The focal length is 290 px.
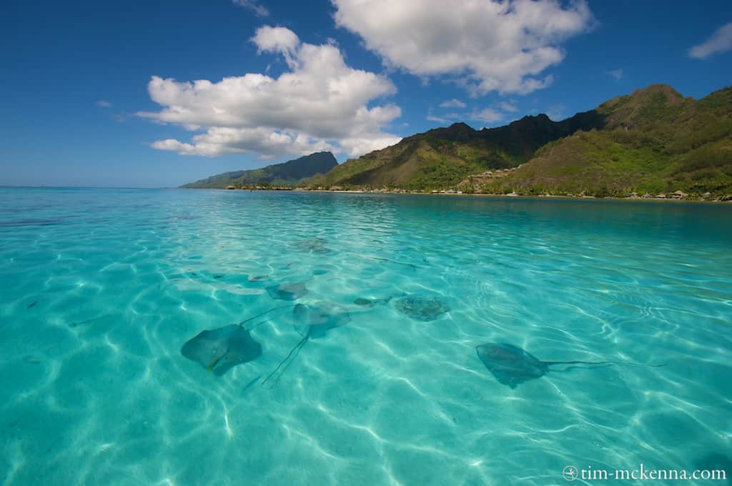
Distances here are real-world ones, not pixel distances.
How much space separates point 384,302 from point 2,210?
126 ft

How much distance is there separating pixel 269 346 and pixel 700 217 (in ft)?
176

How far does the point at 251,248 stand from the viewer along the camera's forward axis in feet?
42.3

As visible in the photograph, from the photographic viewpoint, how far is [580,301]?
745 centimetres

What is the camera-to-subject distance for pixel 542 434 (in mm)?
3506

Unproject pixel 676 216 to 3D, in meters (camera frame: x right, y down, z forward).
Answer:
(39.36, -3.31, 36.62)

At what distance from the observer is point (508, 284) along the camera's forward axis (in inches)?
342

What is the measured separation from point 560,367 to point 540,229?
789 inches

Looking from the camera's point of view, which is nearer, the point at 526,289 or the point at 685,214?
the point at 526,289

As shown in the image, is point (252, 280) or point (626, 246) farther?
point (626, 246)

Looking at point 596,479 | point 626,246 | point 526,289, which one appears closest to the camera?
point 596,479

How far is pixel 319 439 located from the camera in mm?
3412

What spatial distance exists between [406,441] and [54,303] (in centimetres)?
826

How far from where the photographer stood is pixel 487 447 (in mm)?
3346

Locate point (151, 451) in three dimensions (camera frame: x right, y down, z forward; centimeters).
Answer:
(-236, 230, 319)

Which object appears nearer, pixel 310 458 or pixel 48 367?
pixel 310 458

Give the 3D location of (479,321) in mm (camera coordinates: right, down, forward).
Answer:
(2488, 1735, 6348)

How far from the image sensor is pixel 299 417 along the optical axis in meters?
3.74

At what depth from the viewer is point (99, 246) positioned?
40.4 ft

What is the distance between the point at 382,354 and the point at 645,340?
5.14m

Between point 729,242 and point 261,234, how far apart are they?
2802cm

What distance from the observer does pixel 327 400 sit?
407 cm

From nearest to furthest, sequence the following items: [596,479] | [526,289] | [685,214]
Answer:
1. [596,479]
2. [526,289]
3. [685,214]
